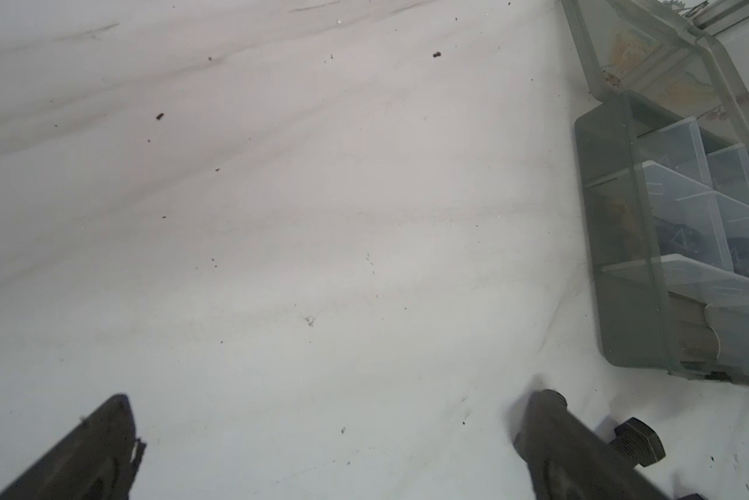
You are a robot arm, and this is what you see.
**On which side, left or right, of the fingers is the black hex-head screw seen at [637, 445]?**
right

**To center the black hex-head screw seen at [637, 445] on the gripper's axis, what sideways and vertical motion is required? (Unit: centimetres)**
To line the gripper up with the black hex-head screw seen at [637, 445] in its own frame, it should move 19.1 centimetres right and 15.5 centimetres down.

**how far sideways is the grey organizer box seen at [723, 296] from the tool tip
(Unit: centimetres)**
Roughly 31.2 centimetres right for the grey organizer box seen at [723, 296].

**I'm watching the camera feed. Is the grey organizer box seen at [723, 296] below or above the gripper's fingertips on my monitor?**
The grey organizer box seen at [723, 296] appears above the gripper's fingertips in the shot.

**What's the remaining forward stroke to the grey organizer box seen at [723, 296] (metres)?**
The grey organizer box seen at [723, 296] is 0.183 metres ahead.

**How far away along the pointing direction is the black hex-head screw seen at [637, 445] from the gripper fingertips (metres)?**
Roughly 0.091 metres.

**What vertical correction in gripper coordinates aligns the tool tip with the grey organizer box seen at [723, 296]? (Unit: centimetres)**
For the arm to point straight at the grey organizer box seen at [723, 296], its up/down shift in gripper coordinates is 12.3 centimetres down.

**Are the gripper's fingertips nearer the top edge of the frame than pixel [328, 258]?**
No.

